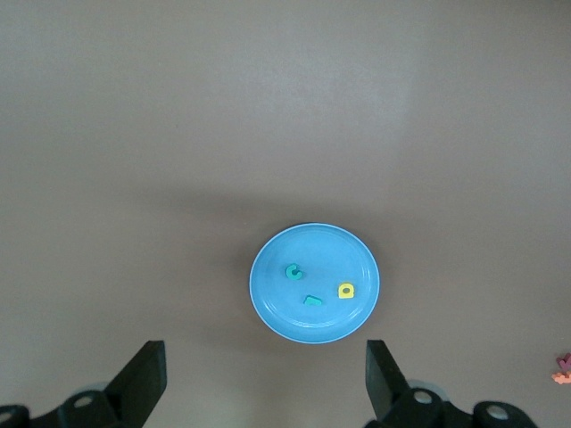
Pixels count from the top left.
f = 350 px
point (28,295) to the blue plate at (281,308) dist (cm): 41.8
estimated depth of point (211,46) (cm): 47.2
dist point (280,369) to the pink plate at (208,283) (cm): Pink plate not found
